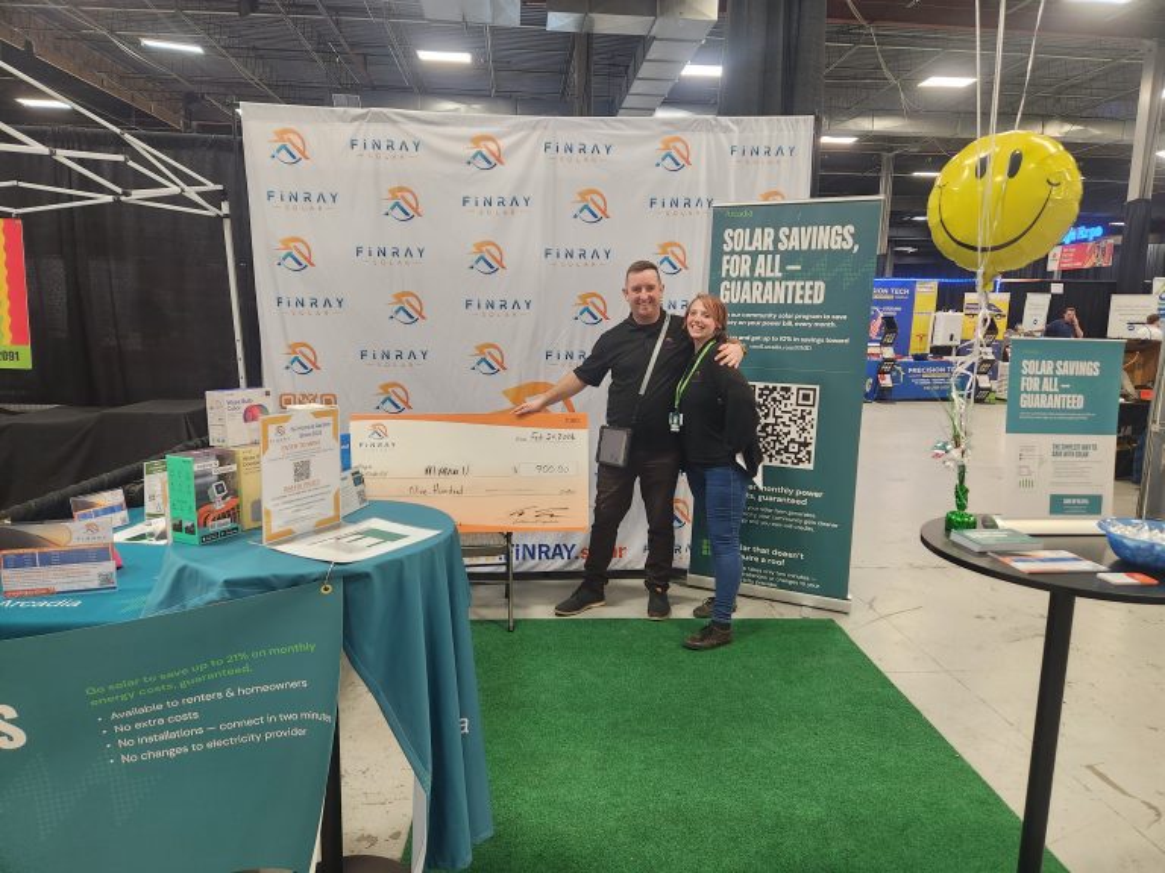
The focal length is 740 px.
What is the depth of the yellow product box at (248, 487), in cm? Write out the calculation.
Edge pixels: (246, 445), (253, 529)
Actual size: about 19.4 cm
Apparent size = sqrt((253 - 246)^2 + (529 - 445)^2) = 84 px
Distance = focal length * actual size / apparent size = 740 * 19.4 / 84 = 170.9 cm
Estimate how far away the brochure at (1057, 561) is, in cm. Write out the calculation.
Edge pixels: (994, 556), (1106, 568)
Actual size: about 24.2 cm
Apparent size = sqrt((1106 - 994)^2 + (568 - 556)^2) = 113 px
Distance = focal length * actual size / apparent size = 740 * 24.2 / 113 = 158.5 cm
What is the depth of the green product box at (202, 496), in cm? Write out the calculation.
Edge pixels: (202, 449), (202, 544)
Actual size: about 20.5 cm
Apparent size = 544 - 449 = 95 px
Distance = focal length * actual size / apparent size = 740 * 20.5 / 95 = 159.7 cm
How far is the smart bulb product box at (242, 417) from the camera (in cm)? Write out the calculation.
Edge pixels: (205, 410), (270, 410)
Actual size: about 18.4 cm
Apparent size = 270 - 205 = 65 px
Distance = focal length * actual size / apparent size = 740 * 18.4 / 65 = 209.5 cm
